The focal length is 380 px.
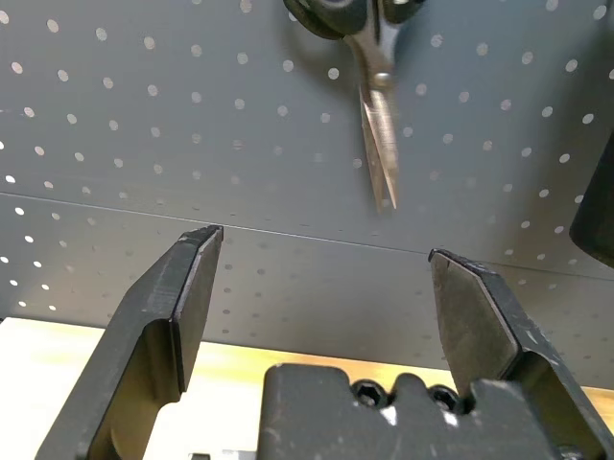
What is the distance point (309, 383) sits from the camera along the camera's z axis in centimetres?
6.1

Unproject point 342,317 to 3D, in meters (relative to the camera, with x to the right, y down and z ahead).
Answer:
(0.028, 0.066, 0.293)

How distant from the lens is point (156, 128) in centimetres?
21.1

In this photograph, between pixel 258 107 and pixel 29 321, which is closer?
pixel 258 107

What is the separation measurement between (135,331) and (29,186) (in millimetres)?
215

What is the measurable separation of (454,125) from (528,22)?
0.056 m

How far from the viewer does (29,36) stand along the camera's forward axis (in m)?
0.186

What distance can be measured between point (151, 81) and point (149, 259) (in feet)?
0.398

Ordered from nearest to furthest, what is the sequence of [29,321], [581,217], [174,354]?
[174,354] < [581,217] < [29,321]

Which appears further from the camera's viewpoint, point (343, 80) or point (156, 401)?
point (343, 80)

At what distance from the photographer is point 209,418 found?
0.903ft

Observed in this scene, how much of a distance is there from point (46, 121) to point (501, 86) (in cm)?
24.7

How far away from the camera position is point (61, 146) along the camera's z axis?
21.8 centimetres

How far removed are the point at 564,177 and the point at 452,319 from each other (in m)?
0.177

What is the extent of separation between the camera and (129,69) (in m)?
0.193

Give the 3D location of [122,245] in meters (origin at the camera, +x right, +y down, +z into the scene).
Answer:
(-0.125, 0.009, 0.257)

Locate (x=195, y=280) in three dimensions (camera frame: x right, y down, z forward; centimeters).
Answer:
(-2.7, 1.2, 9.3)

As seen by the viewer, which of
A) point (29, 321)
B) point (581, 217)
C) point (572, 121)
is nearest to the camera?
point (581, 217)

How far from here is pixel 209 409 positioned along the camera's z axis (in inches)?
11.00

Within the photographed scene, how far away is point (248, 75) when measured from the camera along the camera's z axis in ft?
0.636

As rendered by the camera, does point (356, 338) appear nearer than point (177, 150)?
No

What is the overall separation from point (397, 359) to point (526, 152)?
7.59 inches

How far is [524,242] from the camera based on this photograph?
25.2 centimetres
